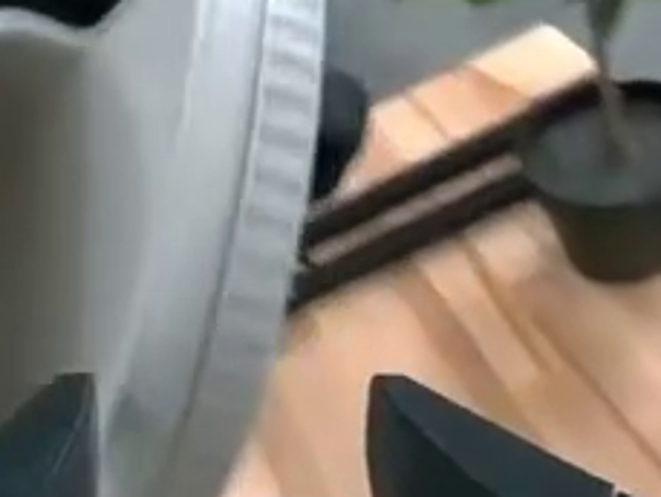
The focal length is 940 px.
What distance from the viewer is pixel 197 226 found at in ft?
0.375

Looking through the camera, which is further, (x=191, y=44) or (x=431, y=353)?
(x=431, y=353)

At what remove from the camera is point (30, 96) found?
6.61 inches

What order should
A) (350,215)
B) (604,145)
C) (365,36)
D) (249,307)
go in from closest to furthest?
(249,307) → (604,145) → (350,215) → (365,36)

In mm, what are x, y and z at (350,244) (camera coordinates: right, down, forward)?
(13, -4, 774)

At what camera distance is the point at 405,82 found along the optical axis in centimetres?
232.9

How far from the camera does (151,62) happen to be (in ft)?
0.438

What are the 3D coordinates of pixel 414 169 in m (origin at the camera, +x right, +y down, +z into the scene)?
(0.066, -0.067, 0.810)

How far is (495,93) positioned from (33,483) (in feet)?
2.721

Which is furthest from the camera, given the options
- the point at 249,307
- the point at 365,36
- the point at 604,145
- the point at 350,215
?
the point at 365,36

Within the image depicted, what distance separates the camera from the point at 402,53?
2432 mm

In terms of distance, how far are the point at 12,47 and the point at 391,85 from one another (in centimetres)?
223.6

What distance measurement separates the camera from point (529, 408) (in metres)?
0.643

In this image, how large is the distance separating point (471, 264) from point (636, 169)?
14.7 centimetres

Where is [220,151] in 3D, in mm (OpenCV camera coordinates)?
(-14, -12, 117)

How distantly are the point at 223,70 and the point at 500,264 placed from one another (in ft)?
2.069

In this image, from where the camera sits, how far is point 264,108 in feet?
0.389

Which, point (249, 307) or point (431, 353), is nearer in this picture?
point (249, 307)

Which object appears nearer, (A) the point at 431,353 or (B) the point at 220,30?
(B) the point at 220,30

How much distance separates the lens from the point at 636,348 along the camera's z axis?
655mm

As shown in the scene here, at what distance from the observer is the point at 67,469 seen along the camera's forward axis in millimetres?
79

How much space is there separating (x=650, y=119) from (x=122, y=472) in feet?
2.001

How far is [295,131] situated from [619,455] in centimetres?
53.5
